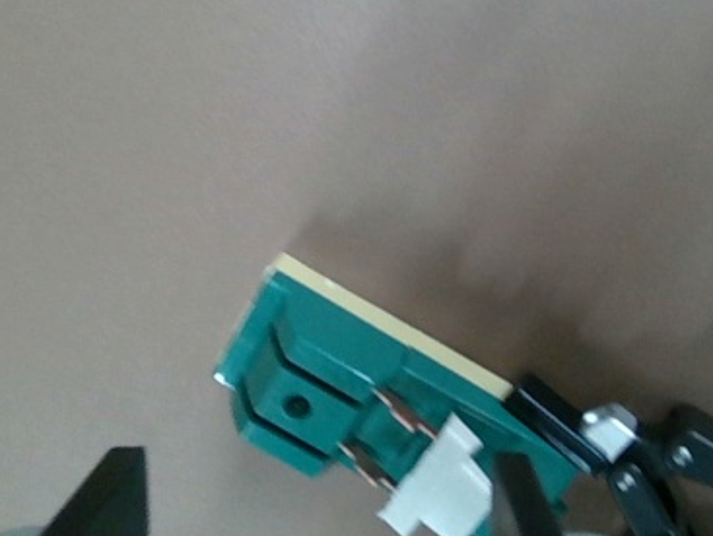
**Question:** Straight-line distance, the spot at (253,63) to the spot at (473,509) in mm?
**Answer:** Roughly 157 millimetres

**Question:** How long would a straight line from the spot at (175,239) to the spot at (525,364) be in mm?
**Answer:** Roughly 131 millimetres

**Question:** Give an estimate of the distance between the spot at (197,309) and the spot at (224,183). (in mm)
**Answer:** Roughly 49 millimetres

